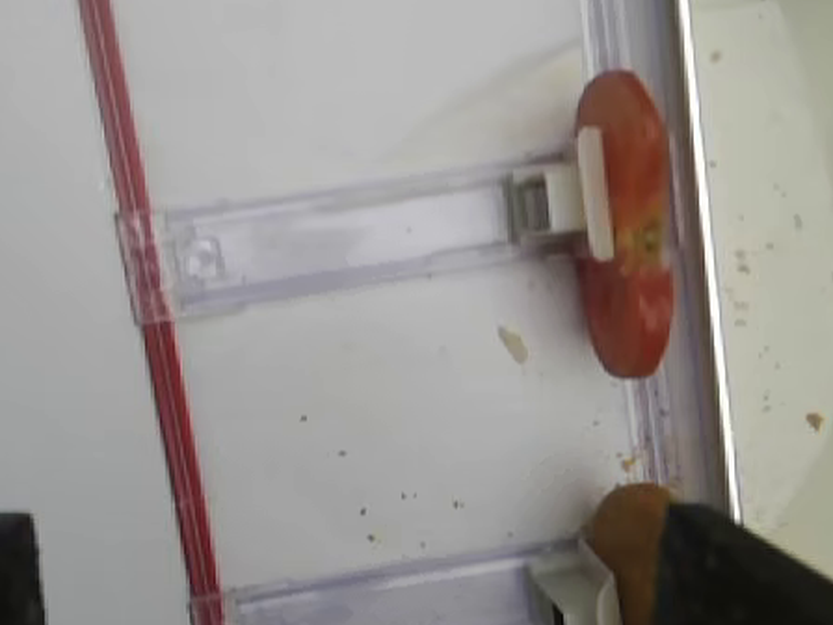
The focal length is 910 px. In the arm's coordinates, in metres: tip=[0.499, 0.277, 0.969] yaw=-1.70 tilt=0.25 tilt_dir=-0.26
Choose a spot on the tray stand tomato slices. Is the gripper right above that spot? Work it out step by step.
Tray stand tomato slices: at (625, 240)
Going straight down, the gripper lands at: (323, 369)
Error right in the image: about 0.087 m
Error up in the image: about 0.044 m
Image right, in the arm's axes = (cos(yaw), sin(yaw)) = (cos(-1.70), sin(-1.70)) = (-0.129, -0.992)
Image up, in the arm's axes = (-sin(yaw), cos(yaw)) = (0.992, -0.129)
Move = error right * image right + error up * image up = 0.087 * (-0.129, -0.992) + 0.044 * (0.992, -0.129) = (0.032, -0.092) m
New position = tip + move = (0.499, 0.277) + (0.032, -0.092) = (0.531, 0.185) m
Distance to move = sqrt(0.032^2 + (-0.092)^2) = 0.097 m
Lined up (within 0.02 m)? 0.097 >= 0.02, so no
